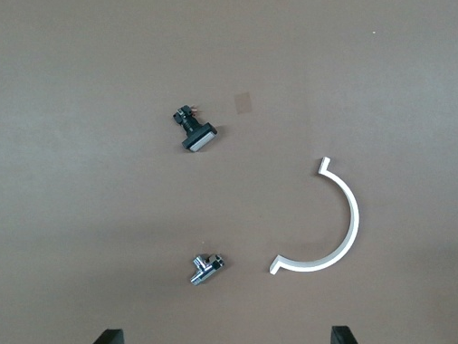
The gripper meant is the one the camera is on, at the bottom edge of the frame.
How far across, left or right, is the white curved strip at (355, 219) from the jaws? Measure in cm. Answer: 16.5cm to the right
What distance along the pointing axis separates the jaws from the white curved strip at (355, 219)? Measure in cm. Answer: about 36.3cm
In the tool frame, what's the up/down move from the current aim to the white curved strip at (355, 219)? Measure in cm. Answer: 0.6cm up
